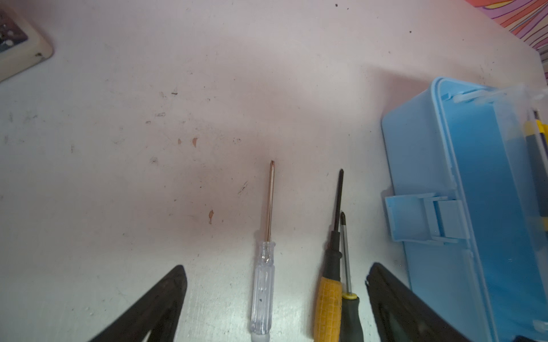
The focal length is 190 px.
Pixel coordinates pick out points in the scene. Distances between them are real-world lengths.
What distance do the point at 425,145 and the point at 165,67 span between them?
266 mm

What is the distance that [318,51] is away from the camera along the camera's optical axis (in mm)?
243

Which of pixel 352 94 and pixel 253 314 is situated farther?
pixel 352 94

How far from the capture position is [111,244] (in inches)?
5.54

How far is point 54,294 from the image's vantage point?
0.126 metres

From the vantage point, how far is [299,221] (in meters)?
0.195

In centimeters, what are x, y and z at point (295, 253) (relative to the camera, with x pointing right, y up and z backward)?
(2.0, -7.8, -18.8)

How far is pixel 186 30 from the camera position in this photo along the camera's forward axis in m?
0.189

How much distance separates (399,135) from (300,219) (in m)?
0.155

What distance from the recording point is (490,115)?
242 millimetres

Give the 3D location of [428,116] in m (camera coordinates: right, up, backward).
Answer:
(0.155, 0.049, -0.194)

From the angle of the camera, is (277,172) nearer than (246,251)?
No

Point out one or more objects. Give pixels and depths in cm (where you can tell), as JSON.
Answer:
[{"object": "orange screwdriver", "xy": [327, 305], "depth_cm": 17.2}, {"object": "clear screwdriver", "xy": [263, 290]}, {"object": "calculator", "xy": [18, 44]}]

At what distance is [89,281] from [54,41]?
0.572 ft

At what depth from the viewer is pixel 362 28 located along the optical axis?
281 millimetres

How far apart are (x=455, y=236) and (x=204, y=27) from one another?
304mm

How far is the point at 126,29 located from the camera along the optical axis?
17.0cm

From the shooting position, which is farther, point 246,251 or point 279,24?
point 279,24
